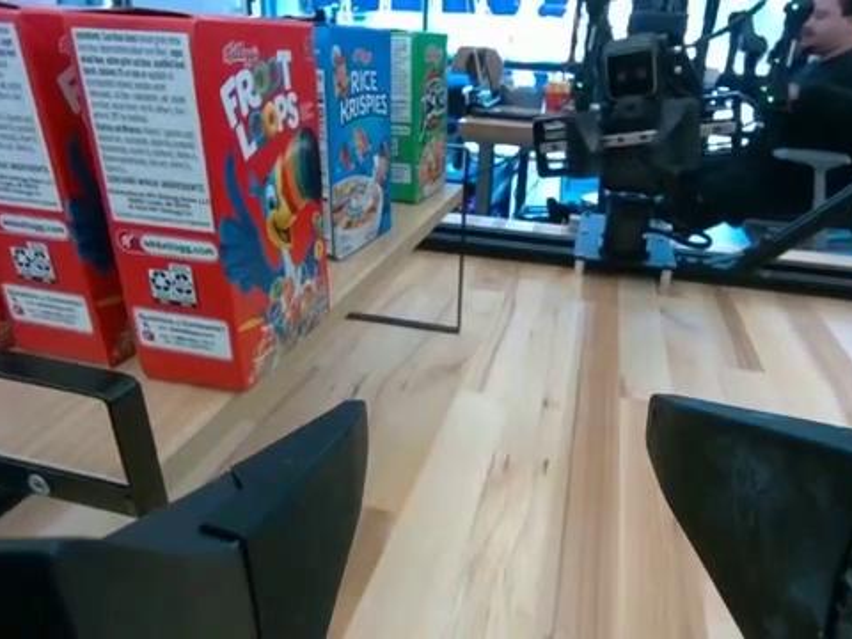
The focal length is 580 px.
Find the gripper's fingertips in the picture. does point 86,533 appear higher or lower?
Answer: lower
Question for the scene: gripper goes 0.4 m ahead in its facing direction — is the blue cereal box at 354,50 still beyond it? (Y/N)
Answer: N
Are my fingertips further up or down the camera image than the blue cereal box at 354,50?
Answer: down
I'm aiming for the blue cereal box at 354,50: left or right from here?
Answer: left
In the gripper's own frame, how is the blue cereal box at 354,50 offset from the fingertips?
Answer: 0.063 m left, then 0.088 m up, then 0.234 m forward
